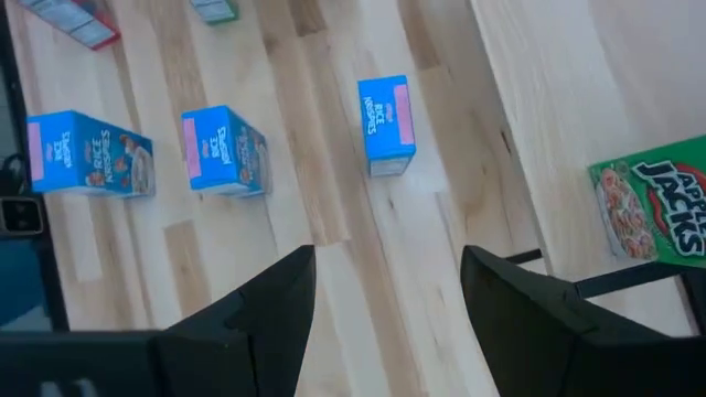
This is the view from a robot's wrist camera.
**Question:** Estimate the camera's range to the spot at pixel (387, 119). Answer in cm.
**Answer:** 31.4 cm

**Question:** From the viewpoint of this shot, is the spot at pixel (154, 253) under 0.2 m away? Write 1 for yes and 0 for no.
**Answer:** 0

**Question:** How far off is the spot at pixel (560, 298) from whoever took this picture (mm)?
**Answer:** 71 mm

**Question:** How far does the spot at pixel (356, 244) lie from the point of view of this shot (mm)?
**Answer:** 430 mm

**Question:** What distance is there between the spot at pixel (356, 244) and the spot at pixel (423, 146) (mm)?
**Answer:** 143 mm

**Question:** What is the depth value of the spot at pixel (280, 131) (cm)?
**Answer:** 44.4 cm

